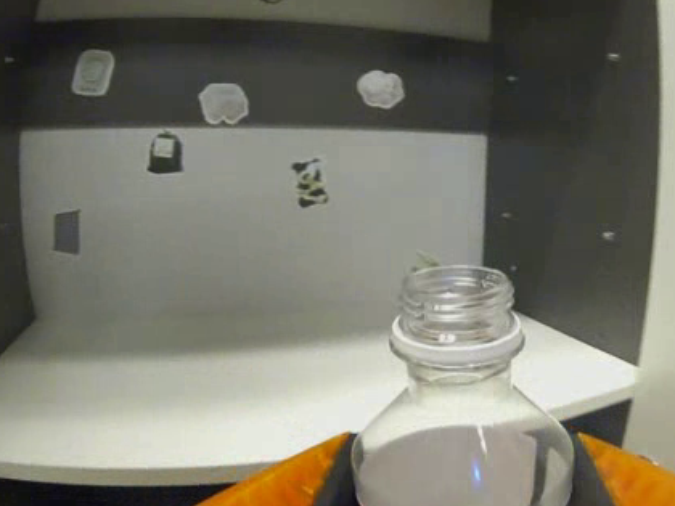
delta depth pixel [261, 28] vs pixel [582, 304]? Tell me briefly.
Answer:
That's about 2.3 inches.
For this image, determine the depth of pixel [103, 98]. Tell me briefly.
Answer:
Maybe 16.9 inches.
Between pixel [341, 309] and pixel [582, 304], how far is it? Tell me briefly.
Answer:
About 9.4 inches, straight-line.
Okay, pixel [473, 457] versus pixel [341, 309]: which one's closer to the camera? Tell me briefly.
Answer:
Closer: pixel [473, 457]
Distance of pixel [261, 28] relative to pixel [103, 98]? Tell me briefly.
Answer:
About 6.6 inches.
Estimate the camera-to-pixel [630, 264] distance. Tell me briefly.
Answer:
12.7 inches or so.
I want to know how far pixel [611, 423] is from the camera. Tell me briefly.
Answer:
The camera is 12.8 inches from pixel [611, 423].
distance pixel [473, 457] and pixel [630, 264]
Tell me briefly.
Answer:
My estimate is 11.2 inches.
